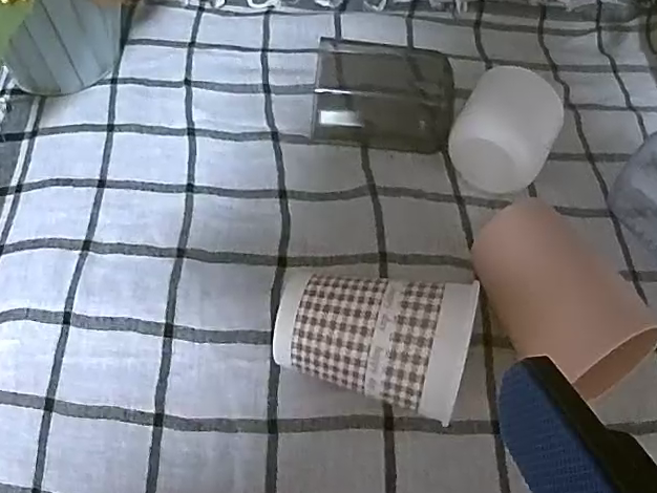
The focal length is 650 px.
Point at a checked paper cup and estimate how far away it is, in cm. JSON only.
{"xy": [384, 340], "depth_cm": 28.5}
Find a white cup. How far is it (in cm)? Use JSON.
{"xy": [506, 127], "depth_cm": 37.3}
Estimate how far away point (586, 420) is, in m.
0.081
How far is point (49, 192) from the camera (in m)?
0.430
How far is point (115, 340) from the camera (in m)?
0.352
